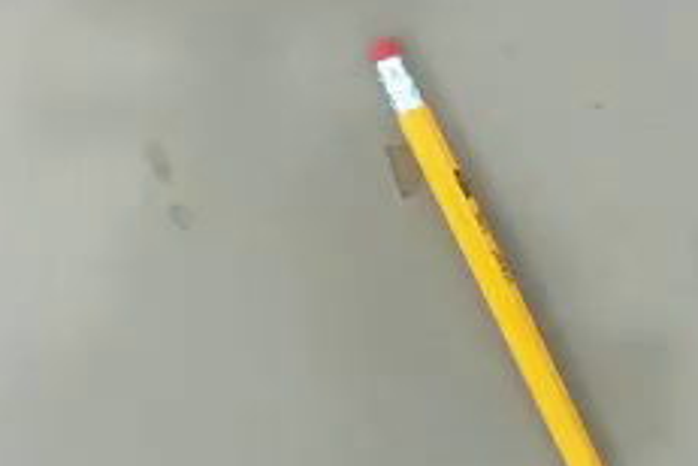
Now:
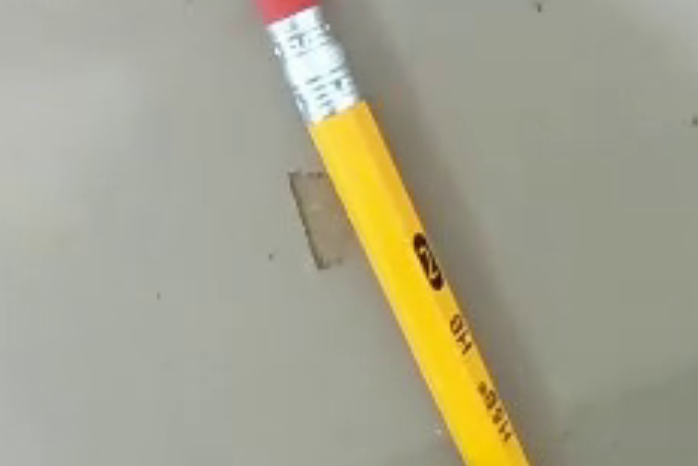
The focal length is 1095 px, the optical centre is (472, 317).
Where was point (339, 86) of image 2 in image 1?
[413, 95]
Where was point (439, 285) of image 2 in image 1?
[468, 197]
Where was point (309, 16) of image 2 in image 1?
[396, 60]
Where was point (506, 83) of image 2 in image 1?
[497, 91]
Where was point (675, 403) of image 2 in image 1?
[604, 264]
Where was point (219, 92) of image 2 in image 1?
[348, 103]
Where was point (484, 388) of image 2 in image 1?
[496, 257]
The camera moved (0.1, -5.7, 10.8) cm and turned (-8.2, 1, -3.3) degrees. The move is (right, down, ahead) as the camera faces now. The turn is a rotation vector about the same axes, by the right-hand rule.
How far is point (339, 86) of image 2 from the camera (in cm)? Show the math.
In image 1: (413, 95)
Lens distortion: small
Without the rotation = (413, 95) rotated by (8.2, -1, 3.3) degrees = (409, -78)
Disparity in y = -78 - 86 = -164 px
Pixels from centre = -78 - 317 = -395 px
Depth = (focal length × move down - pixels from centre × move ahead) / disparity = (1095 × (-5.7) - (-395) × 10.8) / (-164) = (-6241.5 - (-4266)) / (-164) = -1975.5 / (-164) = 12.0 cm
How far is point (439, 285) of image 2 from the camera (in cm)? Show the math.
In image 1: (468, 197)
Lens distortion: small
Without the rotation = (468, 197) rotated by (8.2, -1, 3.3) degrees = (460, 34)
Disparity in y = 34 - 285 = -251 px
Pixels from centre = 34 - 317 = -283 px
Depth = (focal length × move down - pixels from centre × move ahead) / disparity = (1095 × (-5.7) - (-283) × 10.8) / (-251) = (-6241.5 - (-3056.4)) / (-251) = -3185.1 / (-251) = 12.7 cm
